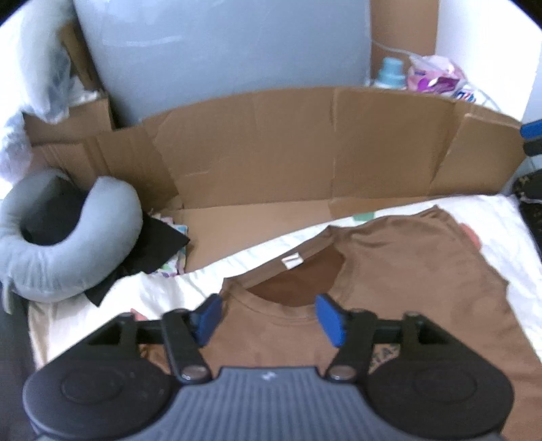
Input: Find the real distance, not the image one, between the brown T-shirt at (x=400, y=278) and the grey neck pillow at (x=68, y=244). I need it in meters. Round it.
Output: 0.48 m
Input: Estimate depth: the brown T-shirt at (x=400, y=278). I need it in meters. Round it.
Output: 0.33 m
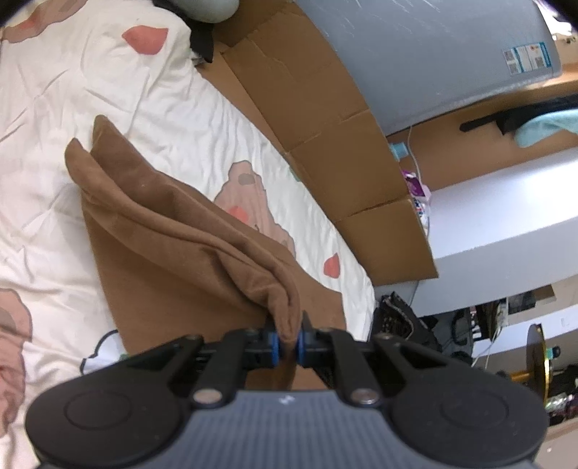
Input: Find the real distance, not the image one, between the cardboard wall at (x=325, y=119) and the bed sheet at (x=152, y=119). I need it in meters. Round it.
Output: 0.37 m
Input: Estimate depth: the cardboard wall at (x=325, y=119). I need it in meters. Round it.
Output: 0.52 m
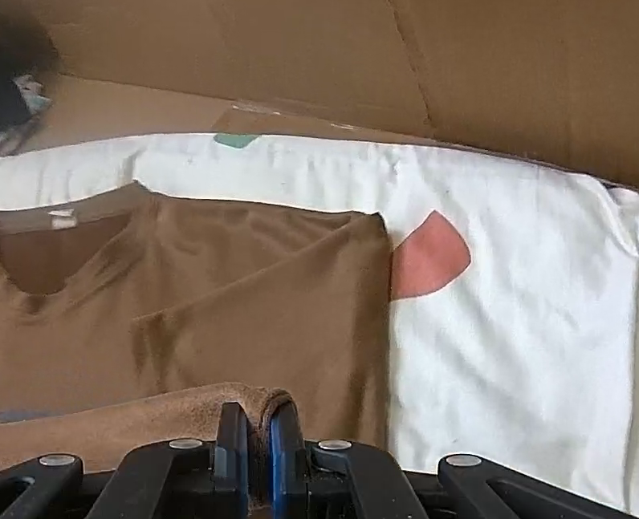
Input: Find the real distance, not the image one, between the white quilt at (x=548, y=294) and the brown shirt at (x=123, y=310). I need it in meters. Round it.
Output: 0.31 m
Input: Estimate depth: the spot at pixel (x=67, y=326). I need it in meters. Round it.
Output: 0.45 m
